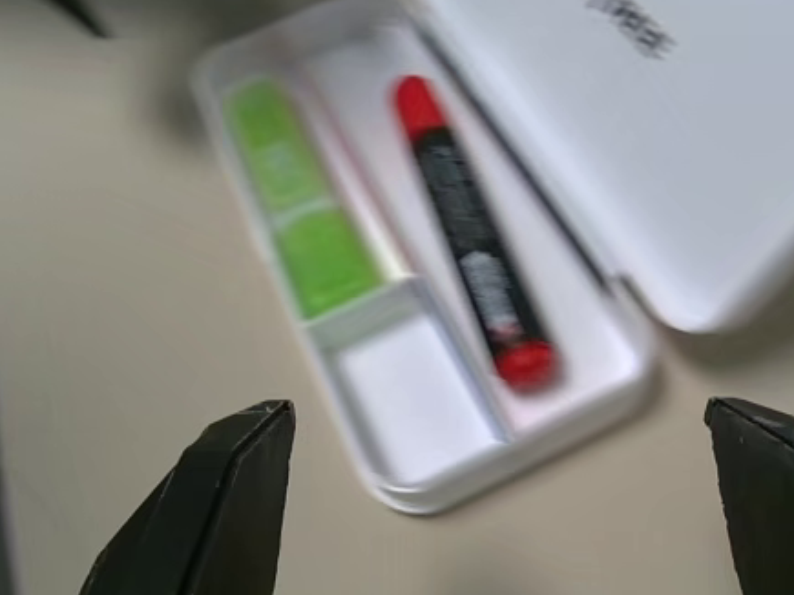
What's the camera depth reading for the light green highlighter in cm? Write numbers in words. Answer: twenty-one centimetres
How far is the red marker at (515, 334) located from the light green highlighter at (333, 271) in cm? Write numbers in words. Answer: six centimetres
